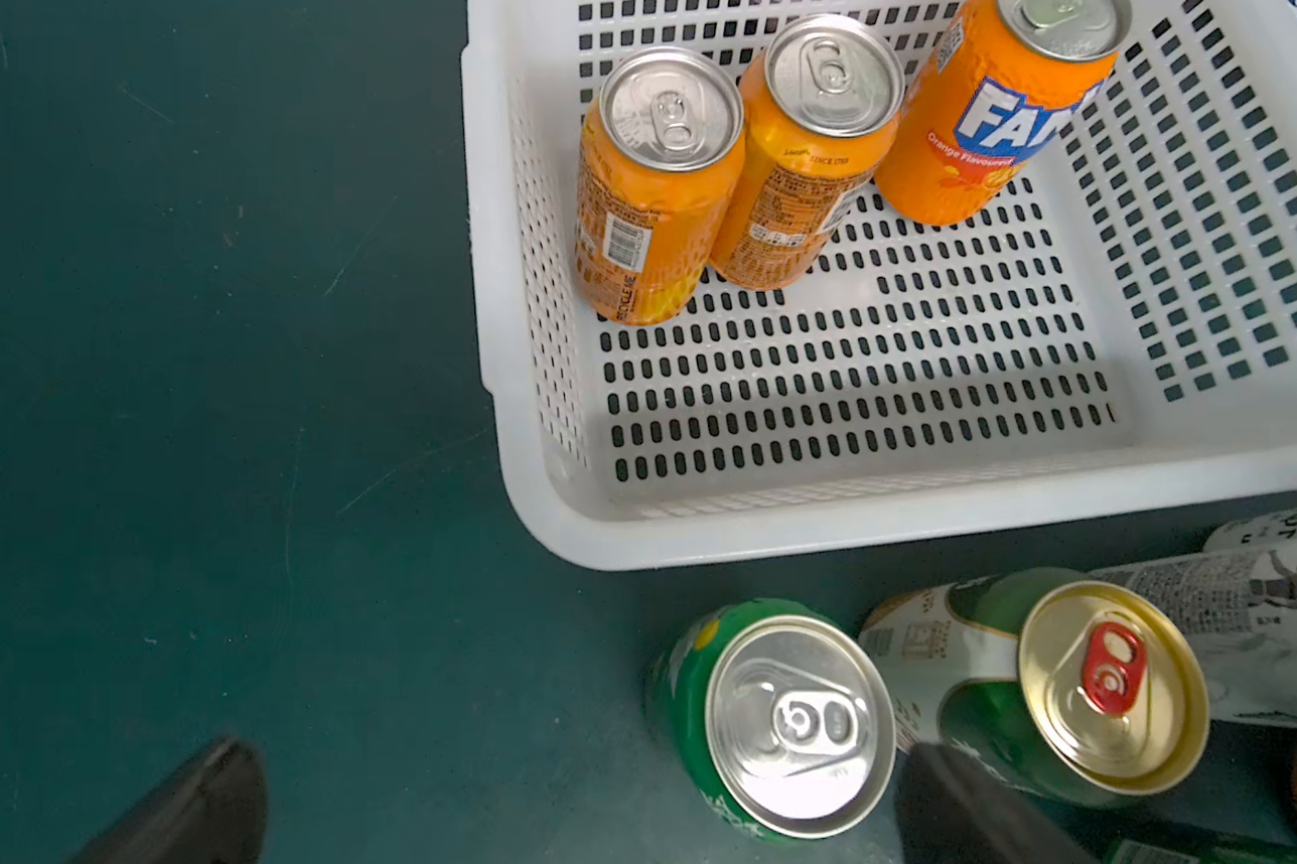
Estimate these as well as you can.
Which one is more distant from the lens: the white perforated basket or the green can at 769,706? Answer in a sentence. Between the white perforated basket and the green can at 769,706, the one lying at greater depth is the white perforated basket.
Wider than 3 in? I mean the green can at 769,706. No
